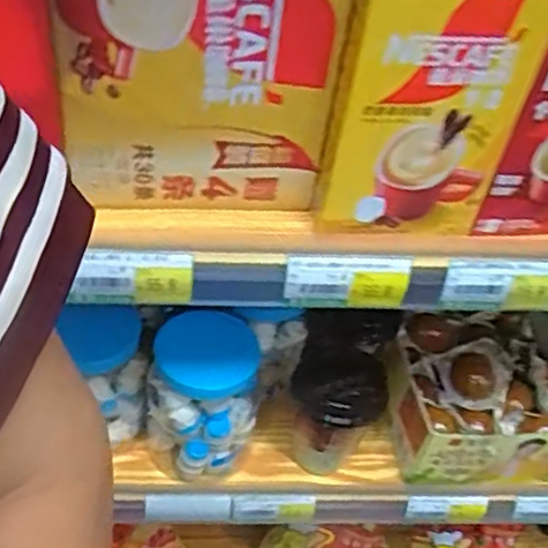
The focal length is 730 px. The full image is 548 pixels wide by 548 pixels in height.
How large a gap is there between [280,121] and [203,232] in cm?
8.5

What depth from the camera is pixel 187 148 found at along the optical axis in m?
0.462

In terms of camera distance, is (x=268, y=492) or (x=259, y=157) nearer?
(x=259, y=157)

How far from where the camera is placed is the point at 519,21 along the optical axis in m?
0.409

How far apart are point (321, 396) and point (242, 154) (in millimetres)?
260

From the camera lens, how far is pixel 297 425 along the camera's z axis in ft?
2.170

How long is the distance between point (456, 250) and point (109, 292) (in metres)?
0.226

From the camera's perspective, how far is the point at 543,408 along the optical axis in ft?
2.329

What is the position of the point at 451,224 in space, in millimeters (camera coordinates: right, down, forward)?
(113, -29, 496)

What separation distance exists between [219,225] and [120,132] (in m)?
0.089

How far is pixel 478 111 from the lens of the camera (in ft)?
1.443

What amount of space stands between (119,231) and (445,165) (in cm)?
20.1

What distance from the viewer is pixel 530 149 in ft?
1.530

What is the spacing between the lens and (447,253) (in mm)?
495

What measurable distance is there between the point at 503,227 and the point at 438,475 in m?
0.291

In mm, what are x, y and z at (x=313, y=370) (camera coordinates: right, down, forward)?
(35, 88, 661)

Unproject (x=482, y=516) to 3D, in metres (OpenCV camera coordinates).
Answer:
(0.204, 0.237, 0.710)

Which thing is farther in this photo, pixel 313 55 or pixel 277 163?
pixel 277 163

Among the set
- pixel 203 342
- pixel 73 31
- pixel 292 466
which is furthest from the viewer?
pixel 292 466

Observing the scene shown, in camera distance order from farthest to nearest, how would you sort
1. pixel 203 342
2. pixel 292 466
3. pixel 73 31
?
1. pixel 292 466
2. pixel 203 342
3. pixel 73 31

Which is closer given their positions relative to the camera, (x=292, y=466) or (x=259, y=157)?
(x=259, y=157)

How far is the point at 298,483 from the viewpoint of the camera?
689mm

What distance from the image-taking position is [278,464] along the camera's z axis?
0.707 m
